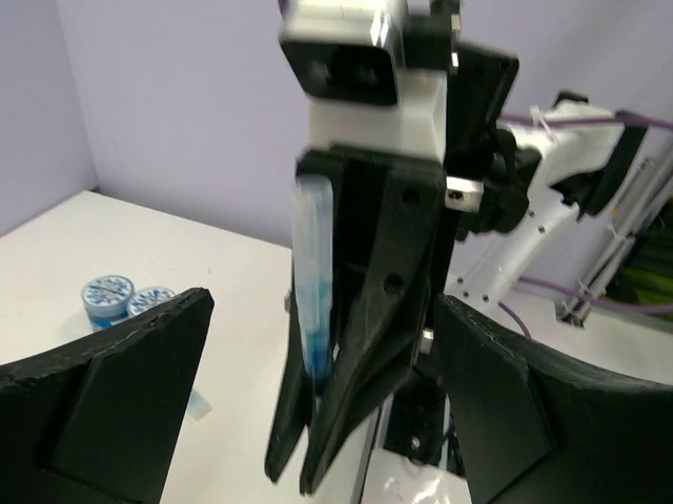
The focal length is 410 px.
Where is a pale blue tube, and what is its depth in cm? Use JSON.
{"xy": [313, 198], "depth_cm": 10.6}
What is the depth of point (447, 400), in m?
0.561
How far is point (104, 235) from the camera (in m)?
0.756
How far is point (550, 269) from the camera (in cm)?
73.0
